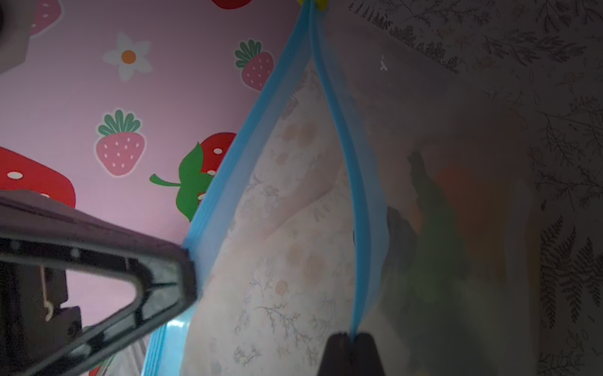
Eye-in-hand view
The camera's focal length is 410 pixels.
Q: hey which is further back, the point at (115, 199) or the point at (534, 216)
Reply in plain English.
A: Of the point at (115, 199) and the point at (534, 216), the more distant from the viewpoint is the point at (115, 199).
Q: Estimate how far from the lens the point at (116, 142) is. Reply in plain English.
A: Seen from the camera, the point at (116, 142) lies at a depth of 65.2 cm.
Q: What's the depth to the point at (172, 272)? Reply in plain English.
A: The point at (172, 272) lies at roughly 13.3 cm from the camera.
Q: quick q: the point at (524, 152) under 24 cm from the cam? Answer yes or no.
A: No
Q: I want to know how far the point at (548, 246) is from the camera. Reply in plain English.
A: The point at (548, 246) appears at a camera distance of 33.5 cm.
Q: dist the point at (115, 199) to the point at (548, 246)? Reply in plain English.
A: Measured in 3D, the distance from the point at (115, 199) to the point at (548, 246) is 60.6 cm.
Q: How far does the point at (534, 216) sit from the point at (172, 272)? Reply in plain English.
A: As the crow flies, the point at (172, 272) to the point at (534, 216) is 32.6 cm.
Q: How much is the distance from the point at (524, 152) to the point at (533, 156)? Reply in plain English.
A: The segment joining the point at (524, 152) and the point at (533, 156) has a length of 0.9 cm.
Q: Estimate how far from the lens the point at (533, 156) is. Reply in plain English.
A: The point at (533, 156) has a depth from the camera of 36.1 cm.
